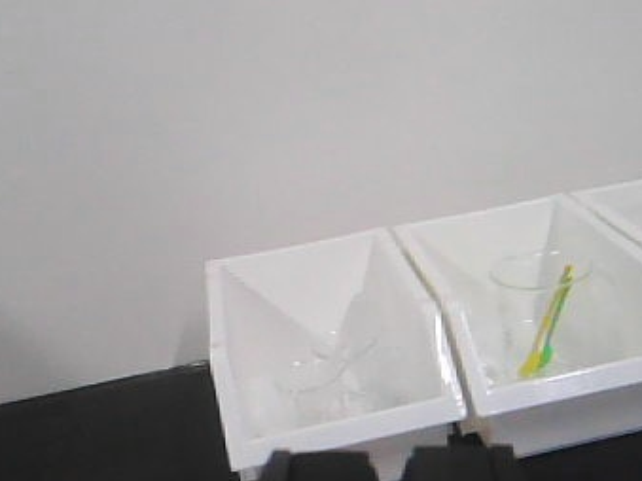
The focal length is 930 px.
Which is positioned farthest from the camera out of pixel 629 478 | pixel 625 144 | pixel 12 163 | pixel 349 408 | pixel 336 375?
pixel 625 144

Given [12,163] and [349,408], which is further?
[12,163]

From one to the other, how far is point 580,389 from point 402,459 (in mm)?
124

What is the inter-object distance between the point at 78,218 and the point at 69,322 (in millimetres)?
96

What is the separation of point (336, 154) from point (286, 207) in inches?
2.52

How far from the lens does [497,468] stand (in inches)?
4.13

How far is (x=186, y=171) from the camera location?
80.3 centimetres

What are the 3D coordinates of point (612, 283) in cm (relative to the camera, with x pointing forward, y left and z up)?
(65.2, -20.8, -3.0)

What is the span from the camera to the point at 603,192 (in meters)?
0.792

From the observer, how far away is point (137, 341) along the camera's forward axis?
2.771ft

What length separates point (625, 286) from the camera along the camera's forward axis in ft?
2.096

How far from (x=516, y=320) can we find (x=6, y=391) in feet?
1.512

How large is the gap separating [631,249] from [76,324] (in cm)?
47.8

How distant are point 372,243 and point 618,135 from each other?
0.844ft

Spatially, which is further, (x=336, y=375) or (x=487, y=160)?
(x=487, y=160)

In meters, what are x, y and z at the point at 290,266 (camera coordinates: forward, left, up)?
(0.778, 0.026, -0.022)

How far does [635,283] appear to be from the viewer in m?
0.630

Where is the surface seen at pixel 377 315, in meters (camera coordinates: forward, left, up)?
(0.727, -0.044, -0.059)

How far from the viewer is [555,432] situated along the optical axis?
2.008 ft

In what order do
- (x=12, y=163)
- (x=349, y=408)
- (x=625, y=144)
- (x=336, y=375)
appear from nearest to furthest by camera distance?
(x=349, y=408) → (x=336, y=375) → (x=12, y=163) → (x=625, y=144)

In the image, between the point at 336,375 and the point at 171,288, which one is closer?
the point at 336,375

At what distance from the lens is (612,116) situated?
0.834 metres

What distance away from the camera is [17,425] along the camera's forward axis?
79.9 cm
